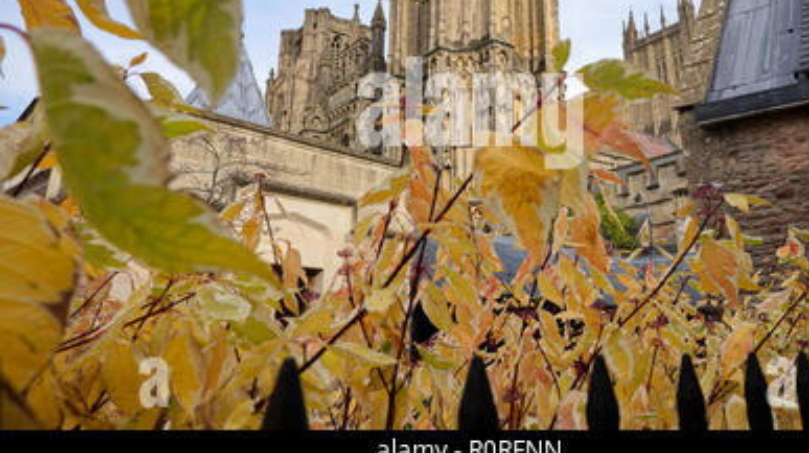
Q: Estimate the distance between the camera and the green leaf at <126, 165>.
A: 15.1 centimeters.
